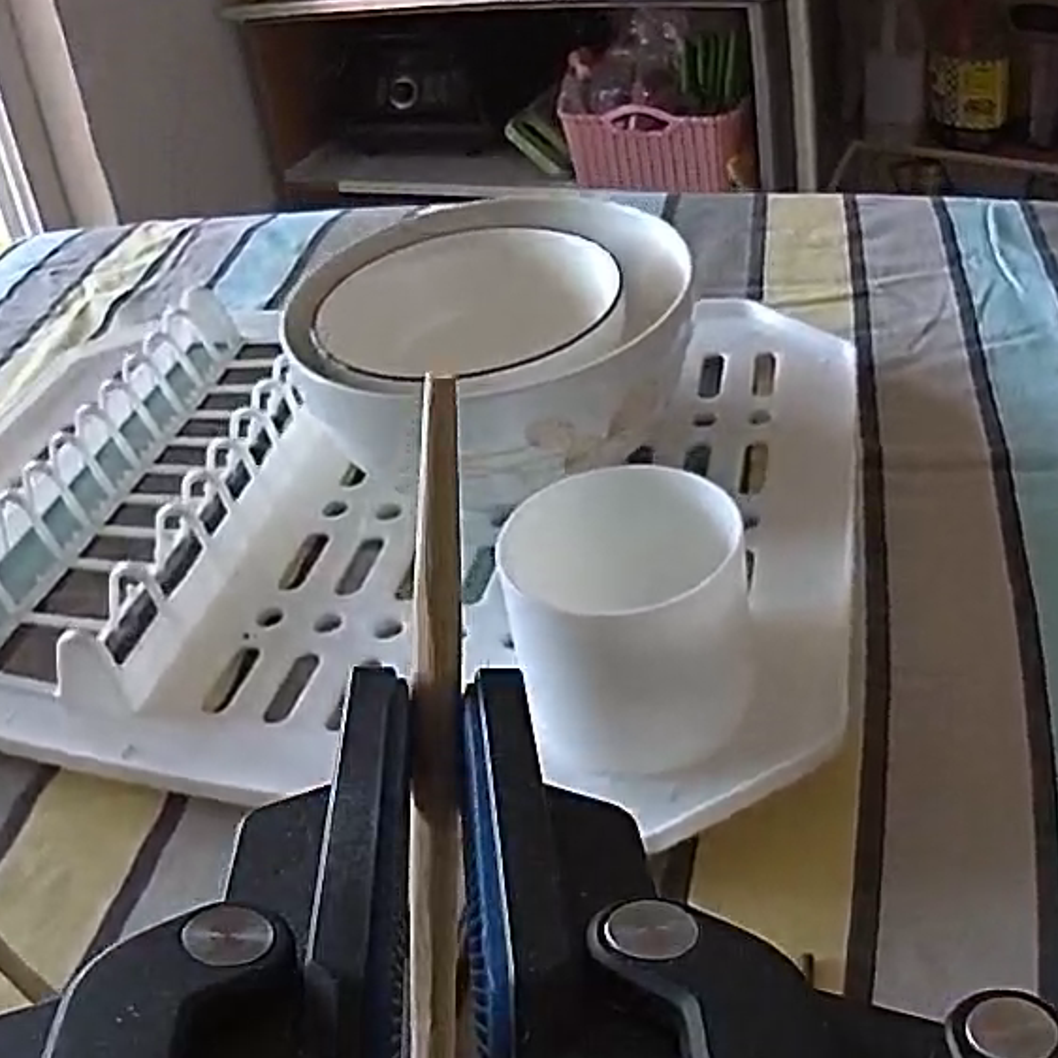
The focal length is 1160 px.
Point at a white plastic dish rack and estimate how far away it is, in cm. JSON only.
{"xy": [151, 582], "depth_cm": 38.4}
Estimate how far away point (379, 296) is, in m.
0.45
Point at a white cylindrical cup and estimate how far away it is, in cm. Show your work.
Location: (622, 565)
Opposite edges: (611, 467), (646, 775)
Size in the image = √((646 − 611)² + (775 − 467)²) = 310 px
Actual size ≈ 8.7 cm
Distance from the camera = focal length × actual size ÷ size in the image = 1160 × 8.7 ÷ 310 = 32.6 cm
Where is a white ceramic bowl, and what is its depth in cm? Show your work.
Location: (465, 302)
Opposite edges: (315, 317), (624, 289)
Size in the image = √((624 − 315)² + (317 − 289)²) = 310 px
Actual size ≈ 11.6 cm
Distance from the camera = focal length × actual size ÷ size in the image = 1160 × 11.6 ÷ 310 = 43.4 cm
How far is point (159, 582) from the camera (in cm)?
41.3
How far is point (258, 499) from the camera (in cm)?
44.3
